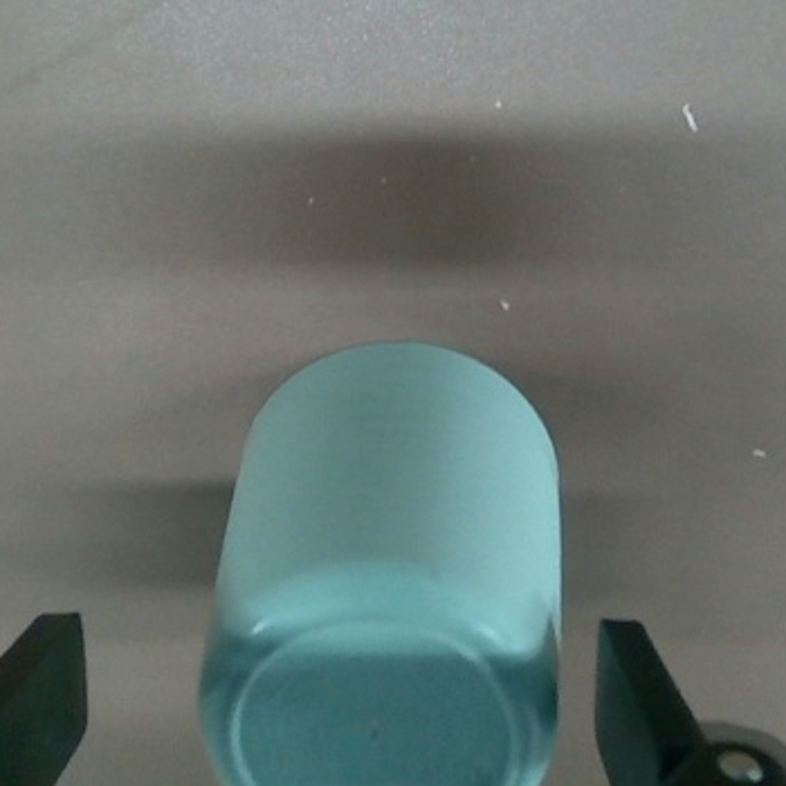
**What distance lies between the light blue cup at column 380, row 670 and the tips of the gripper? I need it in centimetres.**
The light blue cup at column 380, row 670 lies roughly 3.9 cm from the fingertips.

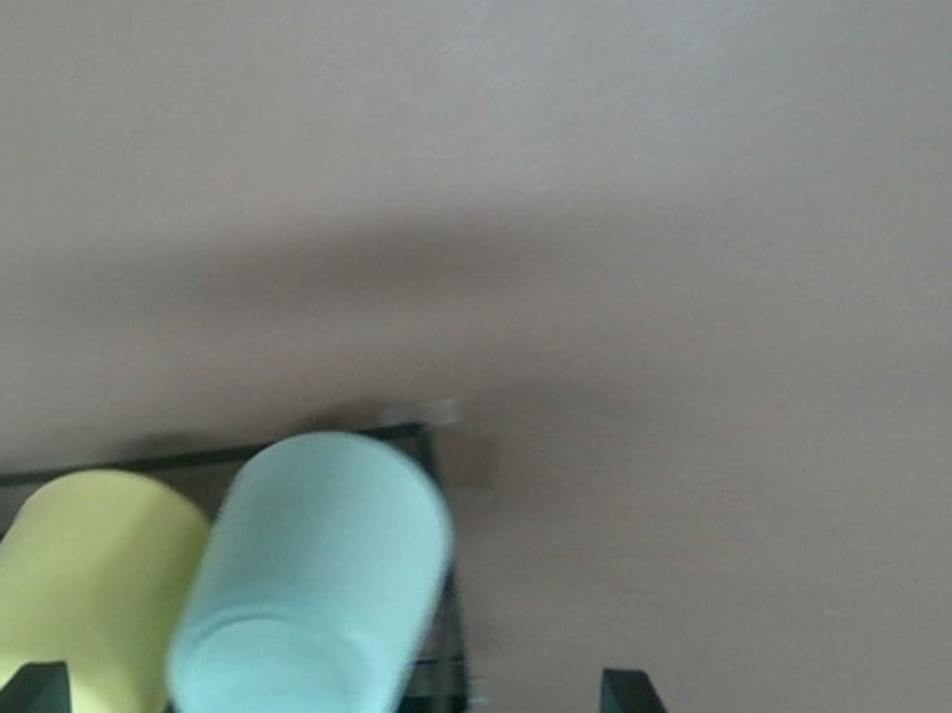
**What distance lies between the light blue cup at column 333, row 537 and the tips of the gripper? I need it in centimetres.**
The light blue cup at column 333, row 537 lies roughly 8.1 cm from the fingertips.

